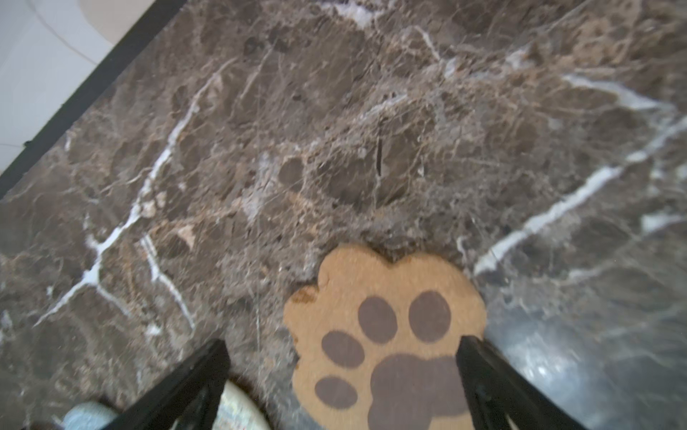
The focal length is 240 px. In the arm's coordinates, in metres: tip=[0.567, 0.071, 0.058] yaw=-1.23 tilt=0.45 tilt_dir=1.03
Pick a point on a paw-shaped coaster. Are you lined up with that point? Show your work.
Paw-shaped coaster: at (378, 326)
Going straight down, the gripper lands at: (359, 308)
Error right in the image: about 0.010 m
Error up in the image: about -0.008 m
Image right, in the arm's axes = (cos(yaw), sin(yaw)) = (cos(-1.23), sin(-1.23)) = (0.334, -0.942)
Image up, in the arm's axes = (-sin(yaw), cos(yaw)) = (0.942, 0.334)
Move = error right * image right + error up * image up = 0.010 * (0.334, -0.942) + (-0.008) * (0.942, 0.334) = (-0.004, -0.012) m
New position = tip + move = (0.567, 0.071) + (-0.004, -0.012) = (0.563, 0.059) m
Distance to move = sqrt((-0.004)^2 + (-0.012)^2) = 0.013 m
Lined up (within 0.02 m)? 0.013 < 0.02, so yes
